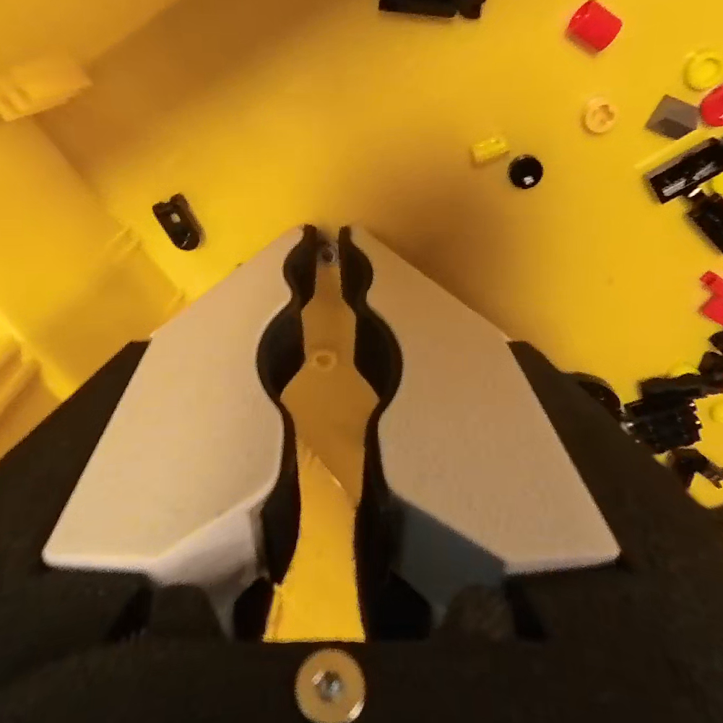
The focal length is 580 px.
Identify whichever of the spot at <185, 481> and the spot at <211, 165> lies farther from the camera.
the spot at <211, 165>
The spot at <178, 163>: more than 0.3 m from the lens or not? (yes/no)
no
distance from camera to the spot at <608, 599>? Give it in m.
0.066 m
